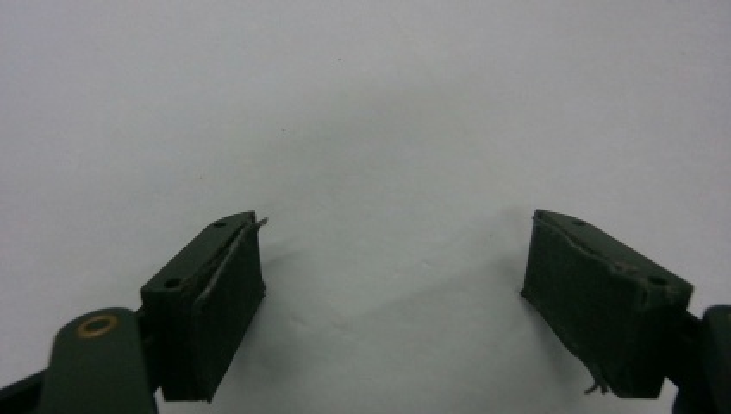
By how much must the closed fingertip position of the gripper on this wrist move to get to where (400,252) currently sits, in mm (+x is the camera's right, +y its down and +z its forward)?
(0, 7, -5)

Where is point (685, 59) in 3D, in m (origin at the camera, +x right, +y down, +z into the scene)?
(0.127, -0.058, 0.146)

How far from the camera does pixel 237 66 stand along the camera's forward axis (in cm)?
13.6

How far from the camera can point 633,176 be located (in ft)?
0.398

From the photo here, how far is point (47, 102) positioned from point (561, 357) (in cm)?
17.8

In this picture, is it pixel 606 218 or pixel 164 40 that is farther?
pixel 164 40

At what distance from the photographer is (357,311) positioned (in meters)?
0.099

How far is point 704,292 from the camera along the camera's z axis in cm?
10.5

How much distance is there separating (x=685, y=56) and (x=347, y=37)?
0.134 meters

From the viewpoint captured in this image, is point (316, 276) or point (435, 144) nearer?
point (316, 276)

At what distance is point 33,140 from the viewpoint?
119 mm

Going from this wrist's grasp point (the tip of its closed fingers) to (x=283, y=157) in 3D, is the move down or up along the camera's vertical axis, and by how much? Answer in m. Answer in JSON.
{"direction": "up", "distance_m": 0.022}

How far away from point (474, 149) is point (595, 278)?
6.4cm

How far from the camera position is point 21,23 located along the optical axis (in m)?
0.142

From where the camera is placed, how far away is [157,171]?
0.380 feet

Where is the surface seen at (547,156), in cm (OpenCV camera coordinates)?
(6.1, -1.7, 12.4)

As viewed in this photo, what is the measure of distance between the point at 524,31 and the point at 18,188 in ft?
0.608

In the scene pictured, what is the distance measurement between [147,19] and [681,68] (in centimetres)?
20.9

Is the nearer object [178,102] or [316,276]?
[316,276]

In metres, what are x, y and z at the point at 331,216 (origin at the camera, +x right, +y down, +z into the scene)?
(-0.009, 0.003, 0.111)

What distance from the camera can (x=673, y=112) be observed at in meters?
0.134

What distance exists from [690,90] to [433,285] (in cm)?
12.7

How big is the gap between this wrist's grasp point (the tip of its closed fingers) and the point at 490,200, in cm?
3.0

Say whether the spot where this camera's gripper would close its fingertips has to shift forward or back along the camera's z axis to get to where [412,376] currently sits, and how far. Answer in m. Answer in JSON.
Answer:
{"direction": "back", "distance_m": 0.020}

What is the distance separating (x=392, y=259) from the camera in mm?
106
